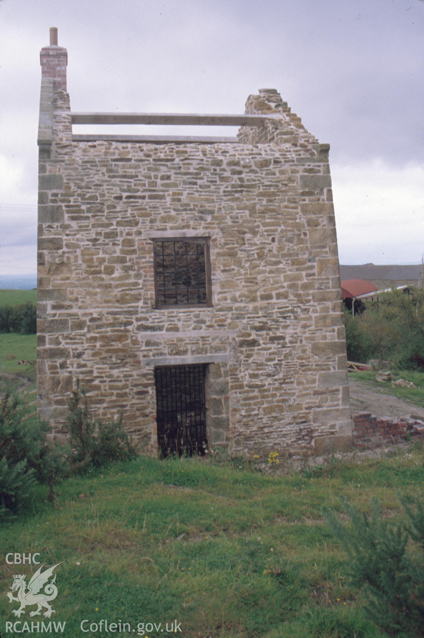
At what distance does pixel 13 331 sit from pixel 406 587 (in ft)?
108

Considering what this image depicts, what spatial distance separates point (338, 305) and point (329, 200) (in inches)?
79.1

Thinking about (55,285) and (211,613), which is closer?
(211,613)

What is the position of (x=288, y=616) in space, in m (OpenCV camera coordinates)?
(0.58, 2.22, 3.34)

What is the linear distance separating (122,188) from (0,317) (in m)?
27.8

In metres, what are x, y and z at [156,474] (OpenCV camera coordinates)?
(-0.75, 2.08, 6.00)

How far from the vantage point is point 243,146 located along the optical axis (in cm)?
828

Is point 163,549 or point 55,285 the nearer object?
point 163,549

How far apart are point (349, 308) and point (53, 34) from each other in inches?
1083

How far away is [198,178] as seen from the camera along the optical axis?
7953 millimetres

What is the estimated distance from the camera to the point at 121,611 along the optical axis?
3268 mm

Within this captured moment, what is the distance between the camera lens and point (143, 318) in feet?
25.2

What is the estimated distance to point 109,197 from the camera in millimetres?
7629

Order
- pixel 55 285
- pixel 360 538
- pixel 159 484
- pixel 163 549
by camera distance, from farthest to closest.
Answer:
1. pixel 55 285
2. pixel 159 484
3. pixel 163 549
4. pixel 360 538

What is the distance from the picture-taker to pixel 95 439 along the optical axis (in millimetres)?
6539

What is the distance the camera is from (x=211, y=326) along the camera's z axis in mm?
7918

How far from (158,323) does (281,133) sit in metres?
4.36

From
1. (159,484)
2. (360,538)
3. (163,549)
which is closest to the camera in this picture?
(360,538)

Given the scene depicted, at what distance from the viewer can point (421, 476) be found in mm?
6680

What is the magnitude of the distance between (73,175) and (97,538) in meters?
5.71

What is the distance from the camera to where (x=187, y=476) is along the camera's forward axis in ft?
19.8

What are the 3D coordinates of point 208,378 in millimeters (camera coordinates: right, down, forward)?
(-62, 1069, 8039)

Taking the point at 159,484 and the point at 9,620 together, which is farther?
the point at 159,484
